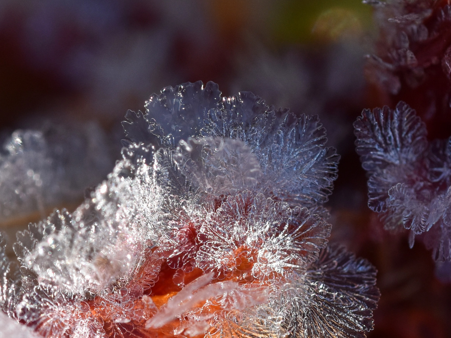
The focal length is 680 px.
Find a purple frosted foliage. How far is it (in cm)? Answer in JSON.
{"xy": [213, 228], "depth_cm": 2.1}
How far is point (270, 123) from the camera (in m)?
0.022
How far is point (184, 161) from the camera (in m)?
0.022
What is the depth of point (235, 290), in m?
0.021
